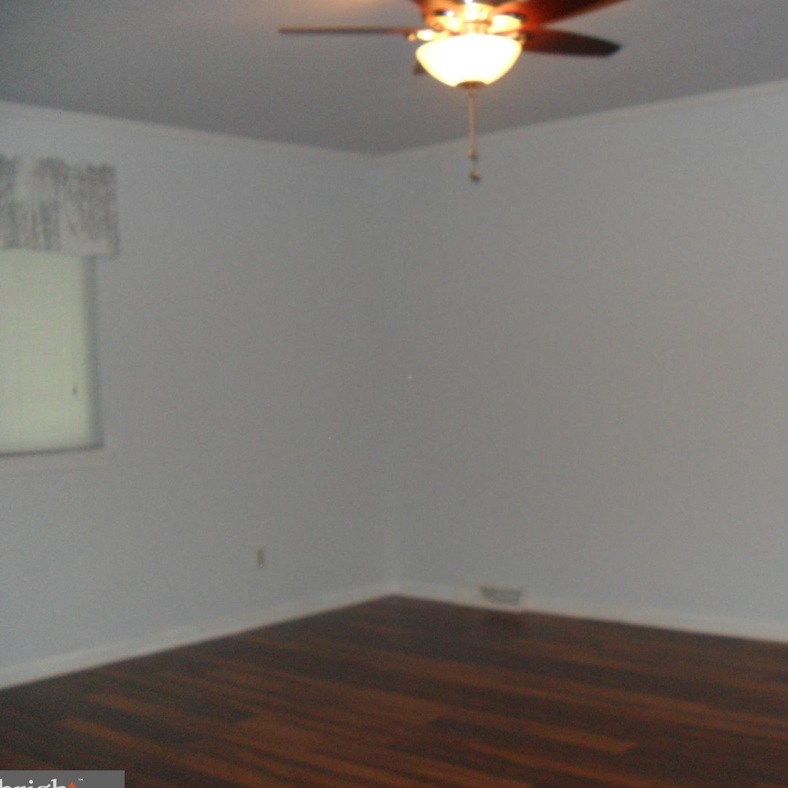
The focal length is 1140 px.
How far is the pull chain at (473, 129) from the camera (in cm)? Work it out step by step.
Endpoints: (470, 88), (475, 183)
True size ≈ 26.3 cm
Size in the image = √((475 - 470)² + (183 - 88)²) = 95 px
Depth = focal length × true size / size in the image = 1140 × 26.3 / 95 = 315.6 cm
